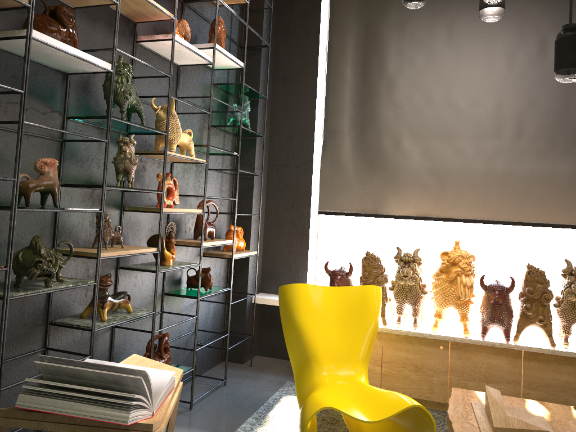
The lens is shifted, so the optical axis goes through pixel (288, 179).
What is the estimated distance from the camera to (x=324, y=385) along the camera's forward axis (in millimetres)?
2692

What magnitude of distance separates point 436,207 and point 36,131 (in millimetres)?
3017

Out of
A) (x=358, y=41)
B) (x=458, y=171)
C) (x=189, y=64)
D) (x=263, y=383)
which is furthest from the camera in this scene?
(x=358, y=41)

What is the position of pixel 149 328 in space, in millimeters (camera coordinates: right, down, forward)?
(-896, 958, 3214)

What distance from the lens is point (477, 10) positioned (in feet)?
13.5

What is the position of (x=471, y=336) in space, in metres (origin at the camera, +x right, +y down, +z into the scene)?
(1.25, 1.07, 3.40)

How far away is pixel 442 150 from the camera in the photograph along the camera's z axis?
13.5 feet

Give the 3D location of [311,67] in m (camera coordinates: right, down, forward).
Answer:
(0.22, -1.02, 4.53)

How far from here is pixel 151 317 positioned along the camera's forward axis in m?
3.23

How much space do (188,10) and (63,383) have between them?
2.62m

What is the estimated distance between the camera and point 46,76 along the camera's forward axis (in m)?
2.35

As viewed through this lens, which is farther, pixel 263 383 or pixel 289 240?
pixel 289 240

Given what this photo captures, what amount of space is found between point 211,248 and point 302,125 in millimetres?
1390

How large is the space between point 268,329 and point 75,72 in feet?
9.49

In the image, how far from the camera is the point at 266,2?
4.22 m

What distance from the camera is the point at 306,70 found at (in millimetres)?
4545

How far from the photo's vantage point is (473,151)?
13.2 ft

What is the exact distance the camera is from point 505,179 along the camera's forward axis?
155 inches

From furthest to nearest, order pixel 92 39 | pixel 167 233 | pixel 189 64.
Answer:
pixel 189 64
pixel 167 233
pixel 92 39

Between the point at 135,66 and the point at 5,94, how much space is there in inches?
36.8

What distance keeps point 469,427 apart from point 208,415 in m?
1.59

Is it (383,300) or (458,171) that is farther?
(458,171)

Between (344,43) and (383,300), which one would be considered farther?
(344,43)
